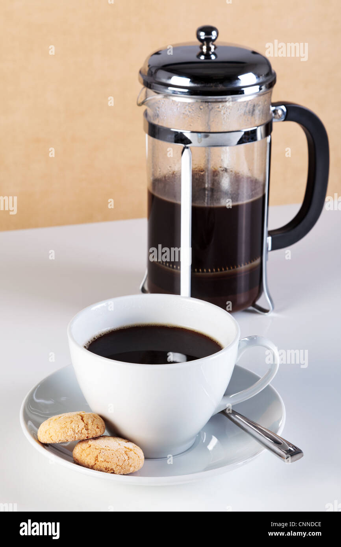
Where along the depth axis is pixel (x=307, y=415), counting from the camera in cm? A rough figure will do. Return JSON.

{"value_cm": 68}

Is the camera more than 20 centimeters away from the round cookie at pixel (x=109, y=455)? Return JSON.

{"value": true}

The glass carafe closer than 200 centimeters to the lens? Return JSON.

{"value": true}

Tell me whether the chrome lid is closer to the camera than pixel (x=132, y=454). Return JSON.

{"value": false}

Given pixel (x=325, y=349) and the white saucer, return the one farther from the camera. Return JSON.

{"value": "pixel (x=325, y=349)"}

Please report the distance between the lens and the white coffee cup. (Unit: cm) A rough figure will do. Return JSON.

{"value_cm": 58}

Checking: how far is pixel (x=317, y=391) from my camera right now in cm? A rough figure will do. Return JSON.

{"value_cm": 71}

Give me the direct distance from the white saucer at pixel (x=160, y=472) to pixel (x=325, y=349). (Unit: cm) A rough figure will do. Return JSON.

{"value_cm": 22}

